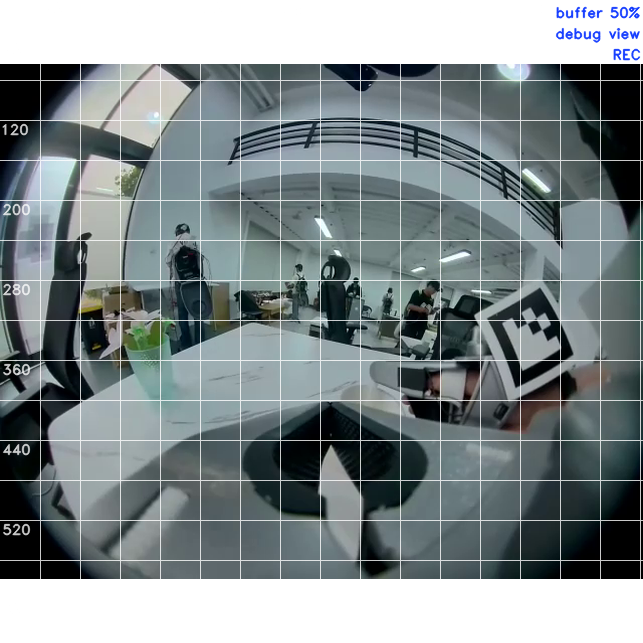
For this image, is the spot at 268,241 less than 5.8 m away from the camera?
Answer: Yes
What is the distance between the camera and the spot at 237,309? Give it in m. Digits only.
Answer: 3.33
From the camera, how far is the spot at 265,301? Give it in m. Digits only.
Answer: 3.94
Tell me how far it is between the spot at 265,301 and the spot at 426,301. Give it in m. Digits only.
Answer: 3.71
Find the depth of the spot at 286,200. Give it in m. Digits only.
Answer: 2.49
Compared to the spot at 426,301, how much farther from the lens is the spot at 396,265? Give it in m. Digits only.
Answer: 2.60
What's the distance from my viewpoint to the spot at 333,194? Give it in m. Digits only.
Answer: 2.06
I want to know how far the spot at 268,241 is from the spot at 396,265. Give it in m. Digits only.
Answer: 4.08
